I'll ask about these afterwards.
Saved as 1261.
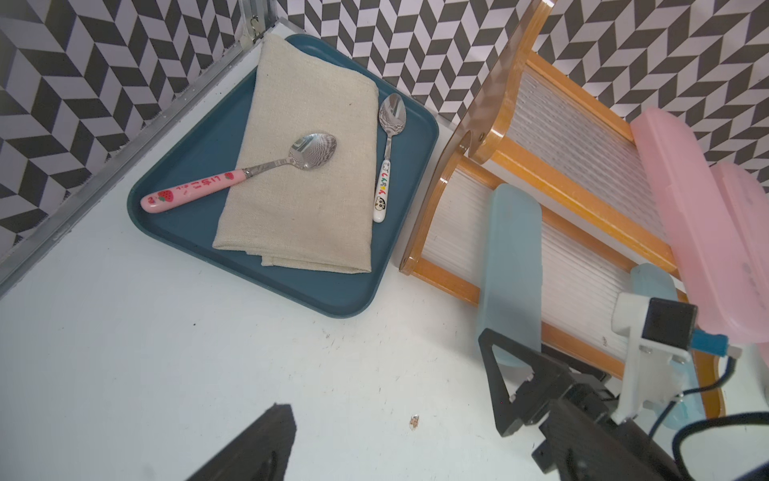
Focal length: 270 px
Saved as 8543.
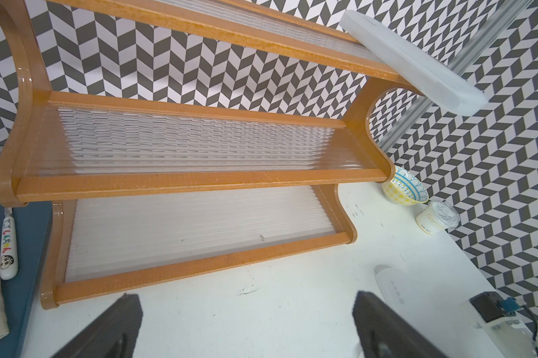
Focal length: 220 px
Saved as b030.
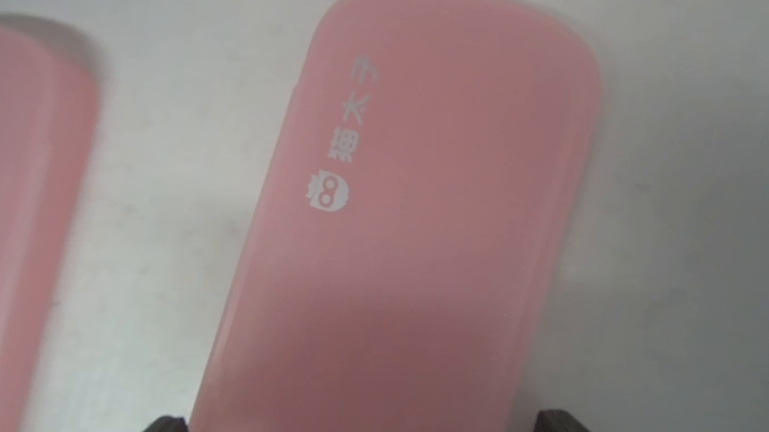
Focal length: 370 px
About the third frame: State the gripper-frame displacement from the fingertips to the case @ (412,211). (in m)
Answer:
0.016 metres to the right, 0.042 metres up, 0.029 metres forward
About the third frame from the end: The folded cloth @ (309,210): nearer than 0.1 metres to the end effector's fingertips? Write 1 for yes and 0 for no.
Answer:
0
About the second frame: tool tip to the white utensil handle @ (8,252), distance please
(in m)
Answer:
0.336 metres
